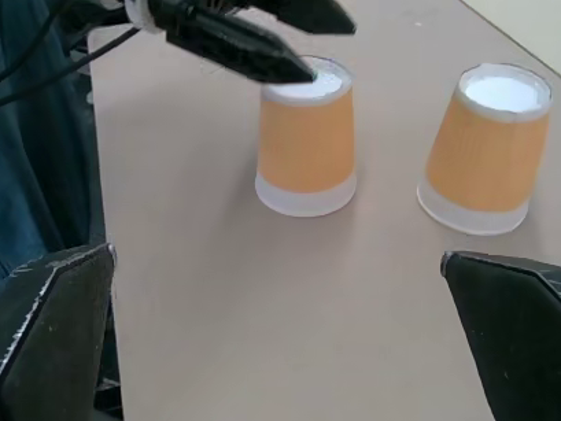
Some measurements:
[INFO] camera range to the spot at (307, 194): 0.35 metres
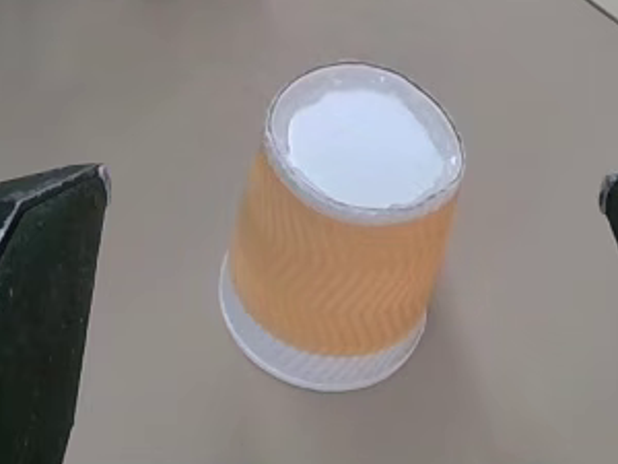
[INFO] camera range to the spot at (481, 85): 0.34 metres
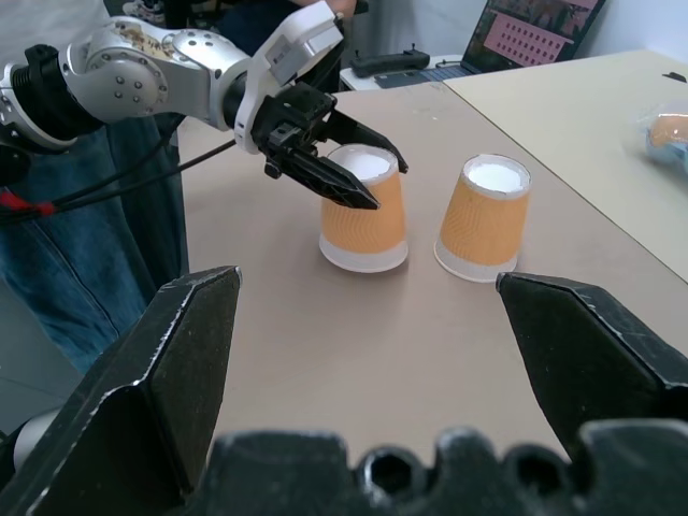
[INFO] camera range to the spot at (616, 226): 0.40 metres
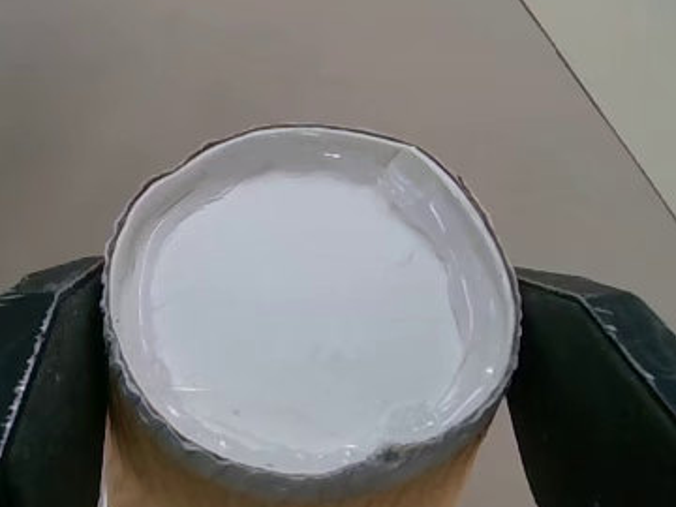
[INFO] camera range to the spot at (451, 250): 0.09 metres
